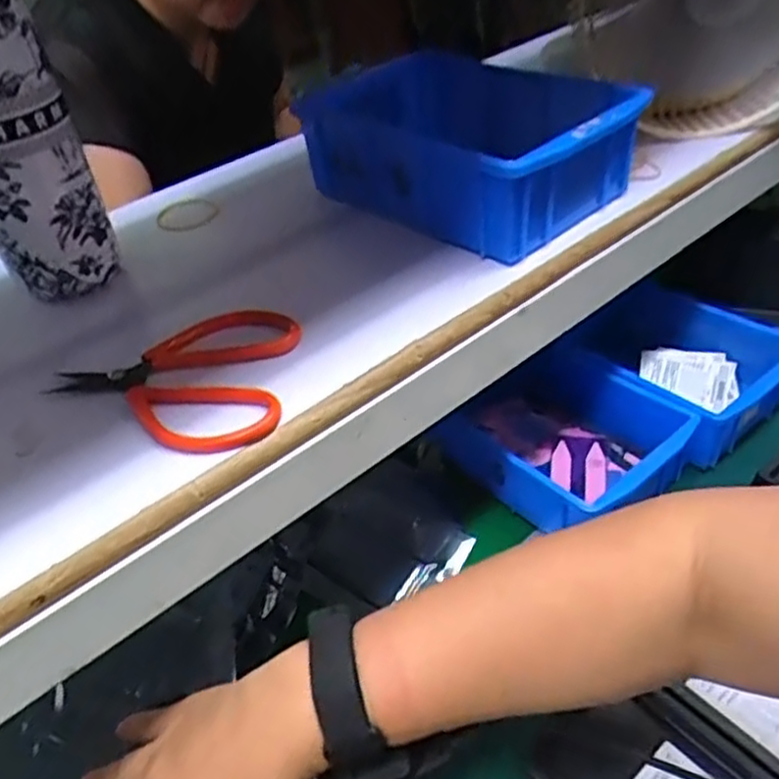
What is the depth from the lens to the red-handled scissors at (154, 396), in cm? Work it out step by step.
Edge pixels: (46, 393), (274, 311)
Actual size parallel to the image plane ≈ 12.1 cm
Size in pixels = √((274 - 46)² + (393 - 311)²) = 242 px
Focal length ≈ 730 px
Distance = focal length × actual size / size in pixels = 730 × 12.1 / 242 = 36.5 cm
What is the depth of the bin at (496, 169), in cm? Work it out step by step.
Edge pixels: (301, 124), (629, 180)
Actual size parallel to the image plane ≈ 21.6 cm
Size in pixels = √((629 - 301)² + (180 - 124)²) = 333 px
Distance = focal length × actual size / size in pixels = 730 × 21.6 / 333 = 47.4 cm
